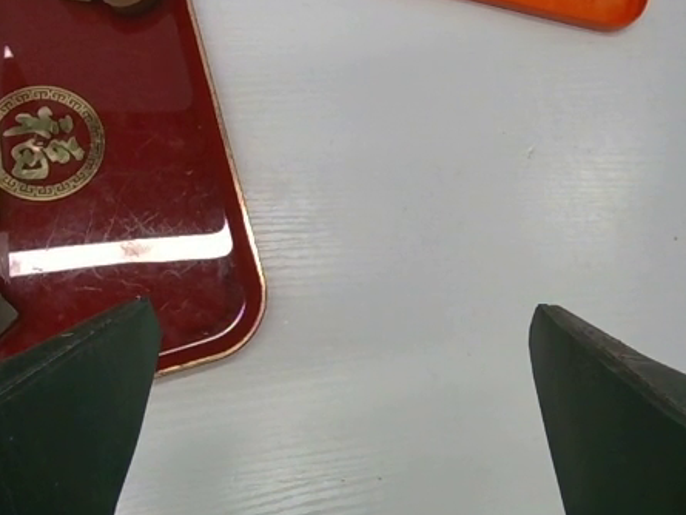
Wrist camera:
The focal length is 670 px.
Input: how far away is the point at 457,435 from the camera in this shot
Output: About 33.7 centimeters
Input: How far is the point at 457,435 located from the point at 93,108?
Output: About 23.9 centimeters
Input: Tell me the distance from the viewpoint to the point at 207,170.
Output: About 32.7 centimeters
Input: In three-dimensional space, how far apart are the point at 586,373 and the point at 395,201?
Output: About 24.1 centimeters
